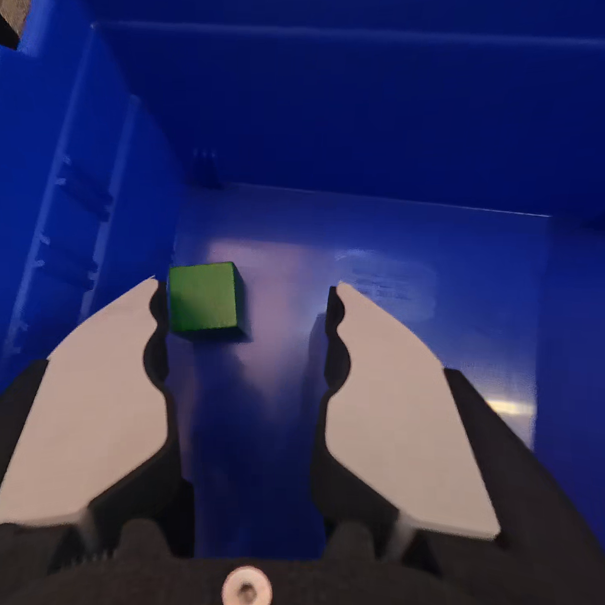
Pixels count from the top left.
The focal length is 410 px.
Looking through the camera, the point at <427, 78> is about 12.2 cm away.
Measured from the camera, the point at <146, 461> is 6.5 cm away.
In the comparison between the point at <391, 552> and the point at <418, 121>, the closer to the camera is the point at <391, 552>.
Relative to the camera, the point at <455, 365> sits at a depth of 16.7 cm.
Seen from the camera, the point at <571, 515> lies at a depth of 6.8 cm.
The actual distance between the point at <146, 461> and the point at <463, 202> is close to 16.0 cm.
The distance separating the point at <455, 365> and the point at <418, 121> is roughly 9.1 cm.
The scene depth at the point at <463, 202> is 17.8 cm.
